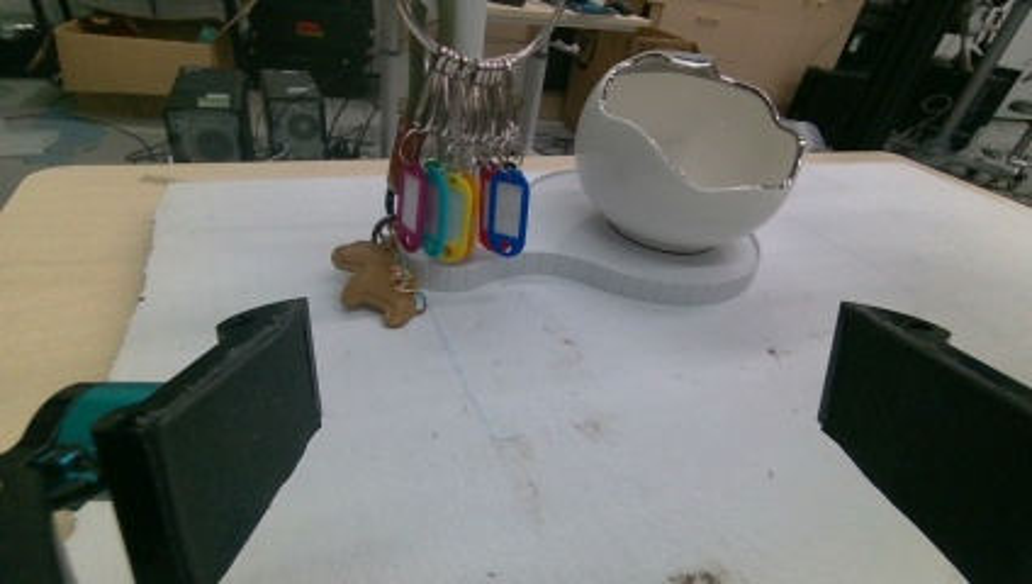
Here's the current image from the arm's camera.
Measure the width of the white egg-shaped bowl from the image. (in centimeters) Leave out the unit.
12.5
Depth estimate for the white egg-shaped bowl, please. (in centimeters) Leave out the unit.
37.8
